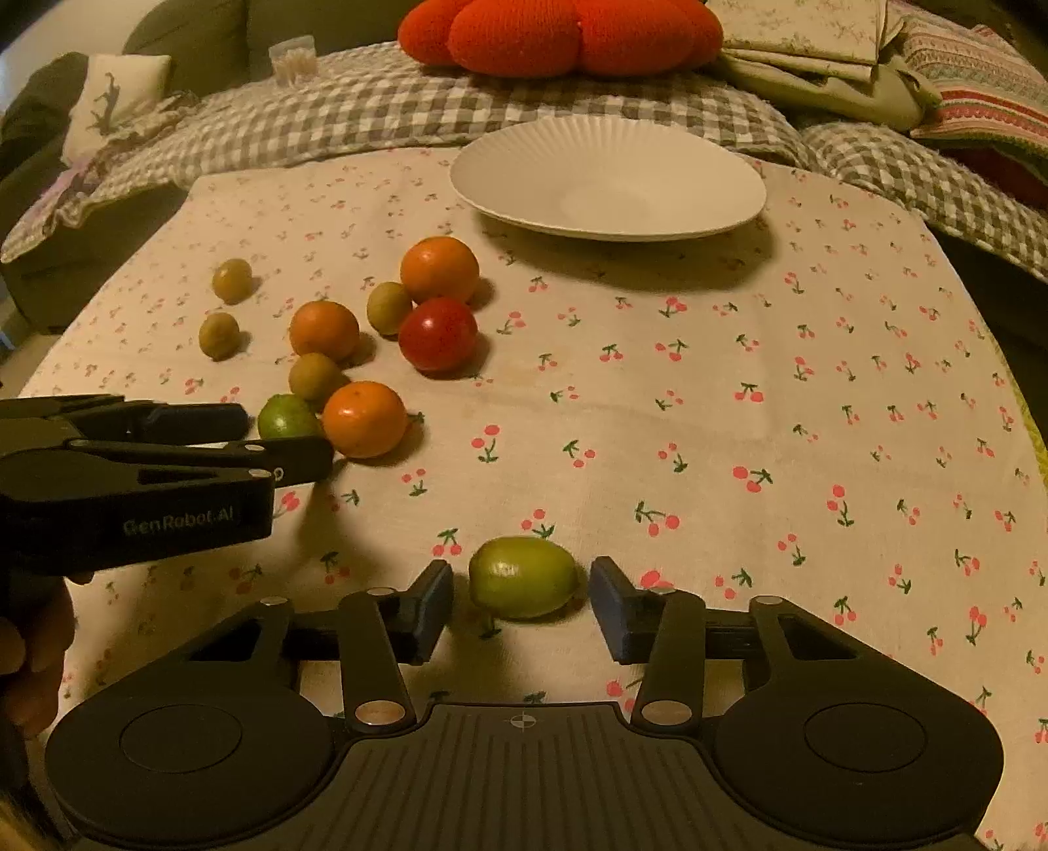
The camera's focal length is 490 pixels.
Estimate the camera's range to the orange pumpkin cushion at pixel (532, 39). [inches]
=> About 12.4 inches
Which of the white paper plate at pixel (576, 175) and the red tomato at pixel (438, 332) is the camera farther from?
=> The white paper plate
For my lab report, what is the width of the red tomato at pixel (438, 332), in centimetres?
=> About 3.6 centimetres
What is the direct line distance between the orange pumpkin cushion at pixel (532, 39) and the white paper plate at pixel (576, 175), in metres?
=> About 0.158 metres
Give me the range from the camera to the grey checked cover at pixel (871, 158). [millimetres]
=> About 316 millimetres
